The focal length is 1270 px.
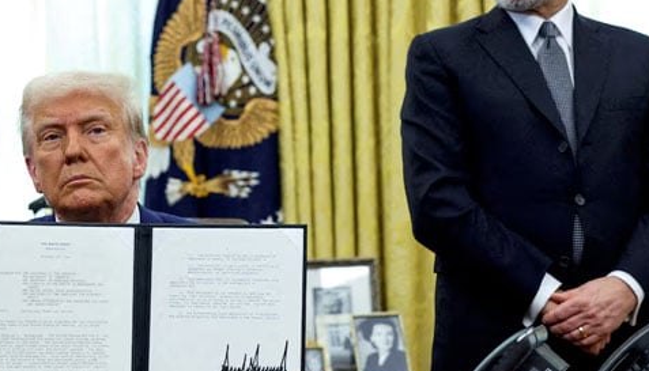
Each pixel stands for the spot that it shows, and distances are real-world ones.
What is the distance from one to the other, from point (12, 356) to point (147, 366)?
8.4 inches

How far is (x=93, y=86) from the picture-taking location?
2.46 metres

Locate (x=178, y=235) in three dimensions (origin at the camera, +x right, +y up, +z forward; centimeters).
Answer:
(-24, -8, 206)

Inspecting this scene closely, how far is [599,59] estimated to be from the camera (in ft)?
9.91

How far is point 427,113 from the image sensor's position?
296cm

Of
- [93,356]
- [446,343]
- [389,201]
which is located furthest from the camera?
[389,201]

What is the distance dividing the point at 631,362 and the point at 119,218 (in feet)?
3.29

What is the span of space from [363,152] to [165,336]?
9.72ft

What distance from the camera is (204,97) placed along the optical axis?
16.0ft

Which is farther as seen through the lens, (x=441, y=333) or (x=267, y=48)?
(x=267, y=48)

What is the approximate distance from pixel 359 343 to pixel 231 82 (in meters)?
1.20

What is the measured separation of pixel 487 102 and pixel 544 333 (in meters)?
0.96

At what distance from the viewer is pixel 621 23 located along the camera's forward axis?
5017mm

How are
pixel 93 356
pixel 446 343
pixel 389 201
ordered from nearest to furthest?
1. pixel 93 356
2. pixel 446 343
3. pixel 389 201

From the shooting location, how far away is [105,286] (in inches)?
80.3

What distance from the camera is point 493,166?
2923 millimetres

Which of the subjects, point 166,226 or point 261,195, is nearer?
point 166,226

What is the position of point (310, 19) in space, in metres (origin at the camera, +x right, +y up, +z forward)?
(-0.05, 0.65, 4.96)

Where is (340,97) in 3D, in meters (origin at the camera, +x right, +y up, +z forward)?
(0.06, 0.34, 4.95)

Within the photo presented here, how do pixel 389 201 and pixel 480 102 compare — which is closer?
pixel 480 102

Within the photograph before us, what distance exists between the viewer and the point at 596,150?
2910 millimetres

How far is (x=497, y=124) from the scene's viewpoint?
2920 mm

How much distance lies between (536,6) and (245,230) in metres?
1.29
